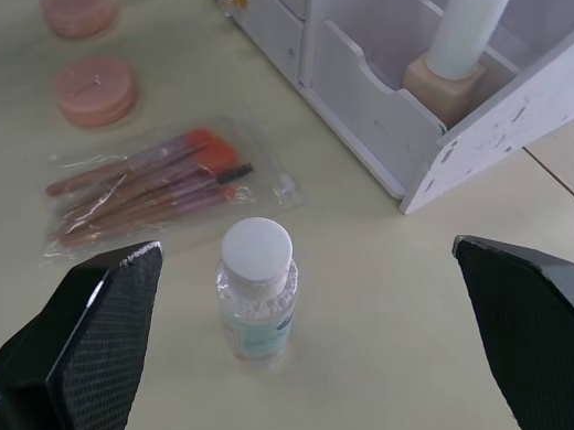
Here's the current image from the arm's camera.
(1) Say which is nearer to the lens: pixel (525, 235) or pixel (314, 336). Tell me briefly.
Solution: pixel (314, 336)
(2) nearer the camera? pixel (521, 142) or pixel (407, 92)
Tell me briefly.
Solution: Pixel (407, 92) is in front.
(3) What's the 3D distance pixel (525, 235) to pixel (521, 142), in centimeters? Tell me briefly.
Solution: Roughly 6.8cm.
